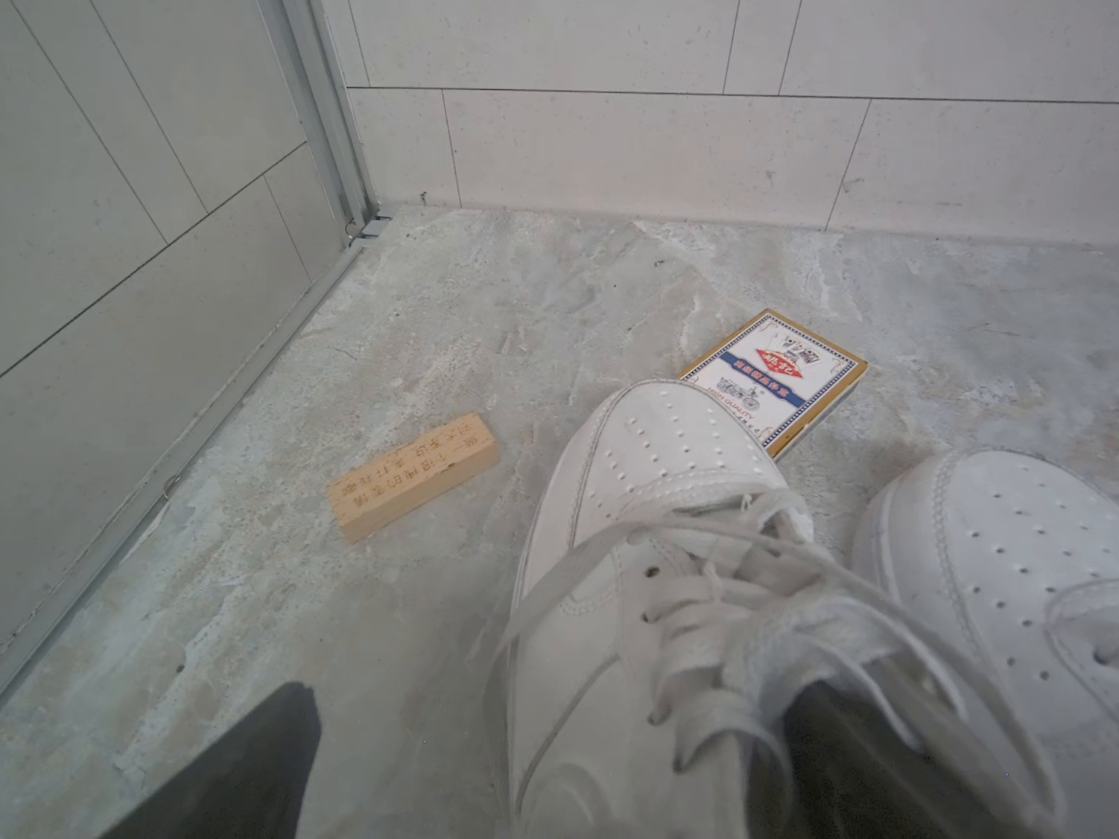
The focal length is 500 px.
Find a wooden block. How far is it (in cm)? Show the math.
Position in the image: (414, 475)
Endpoints: (396, 447), (426, 500)
Size in the image = sqrt((426 - 396)**2 + (500 - 447)**2) = 61 px
Actual size ~ 2.7 cm
Distance = focal length * actual size / size in the image = 500 * 2.7 / 61 = 22.1 cm
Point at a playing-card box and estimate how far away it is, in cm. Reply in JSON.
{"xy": [775, 374], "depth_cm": 25.7}
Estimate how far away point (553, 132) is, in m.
0.406
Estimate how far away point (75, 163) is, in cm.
24.1
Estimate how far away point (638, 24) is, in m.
0.356
